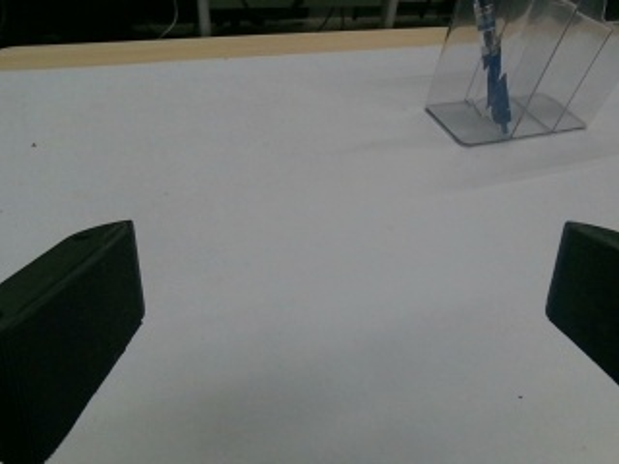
The depth of the spot at pixel (161, 134) is two hundred eighty-two millimetres.
The scene depth at the spot at pixel (370, 445) is one hundred fifty-eight millimetres.
The spot at pixel (105, 109) appears at a camera distance of two hundred ninety-seven millimetres.
The photo places the spot at pixel (565, 57) at a depth of two hundred seventy-one millimetres.
The depth of the spot at pixel (532, 306) is two hundred ten millimetres.
The distance between the lens and the spot at pixel (262, 171) is two hundred sixty-five millimetres.
